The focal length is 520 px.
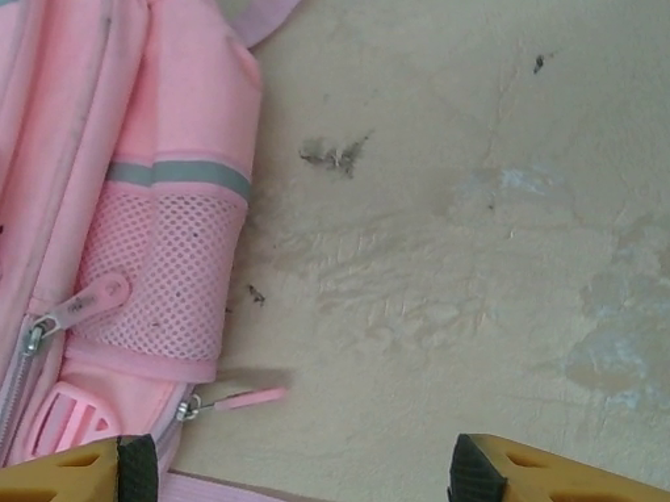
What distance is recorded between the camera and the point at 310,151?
0.250 metres

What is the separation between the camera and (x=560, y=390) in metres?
0.202

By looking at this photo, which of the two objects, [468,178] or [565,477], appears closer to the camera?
[565,477]

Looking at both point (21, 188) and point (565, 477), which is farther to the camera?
point (21, 188)

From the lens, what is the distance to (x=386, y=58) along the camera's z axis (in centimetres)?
25.4

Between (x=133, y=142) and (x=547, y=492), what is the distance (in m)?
0.193

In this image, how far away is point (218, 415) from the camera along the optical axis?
22.6 cm

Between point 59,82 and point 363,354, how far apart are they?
163 mm

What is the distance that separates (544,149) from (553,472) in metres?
0.179

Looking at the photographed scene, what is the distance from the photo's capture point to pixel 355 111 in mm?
251

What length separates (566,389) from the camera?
0.662ft

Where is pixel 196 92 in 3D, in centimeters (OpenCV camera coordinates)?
(-5.5, -6.2, 20.2)

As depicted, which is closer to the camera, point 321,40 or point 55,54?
point 55,54

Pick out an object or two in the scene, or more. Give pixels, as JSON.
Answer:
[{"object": "side mesh pocket", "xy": [164, 270]}]

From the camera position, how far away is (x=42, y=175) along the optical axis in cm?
18.8

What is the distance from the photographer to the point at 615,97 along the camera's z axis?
227mm

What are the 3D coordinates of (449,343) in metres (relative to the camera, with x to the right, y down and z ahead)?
(0.047, 0.039, 0.214)

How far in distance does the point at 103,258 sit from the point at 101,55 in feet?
0.257
